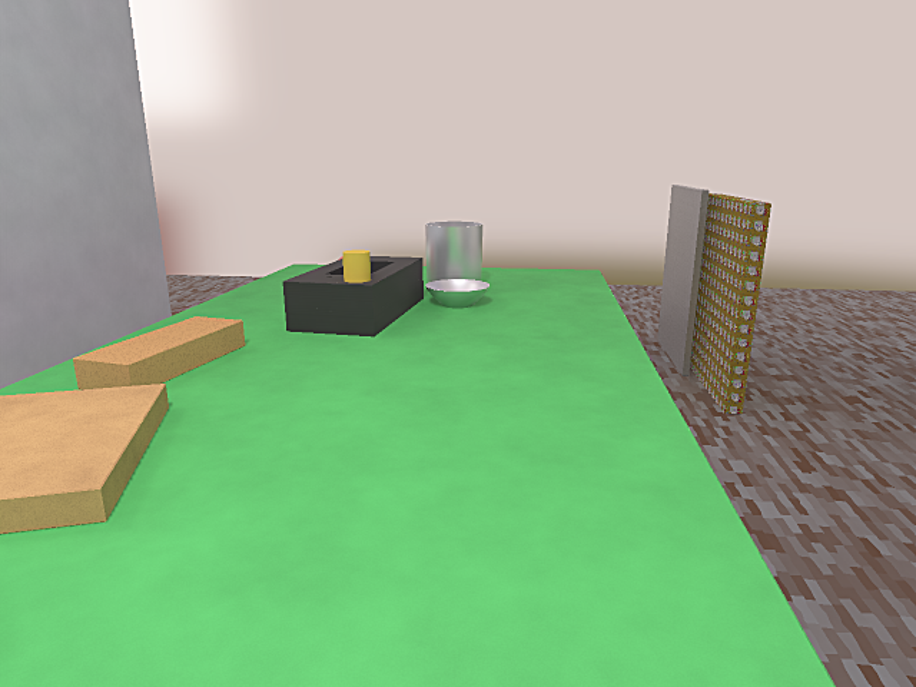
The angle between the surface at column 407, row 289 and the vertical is 0 degrees.
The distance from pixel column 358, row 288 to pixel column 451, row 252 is 9.6 inches.
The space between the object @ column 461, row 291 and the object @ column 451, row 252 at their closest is 0.8 inches.
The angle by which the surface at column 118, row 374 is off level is 90 degrees.
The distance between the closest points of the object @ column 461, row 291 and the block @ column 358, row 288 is 0.5 inches.
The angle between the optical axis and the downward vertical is 74 degrees.
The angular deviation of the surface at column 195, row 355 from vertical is 0 degrees.
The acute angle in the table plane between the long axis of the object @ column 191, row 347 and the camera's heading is 17 degrees.
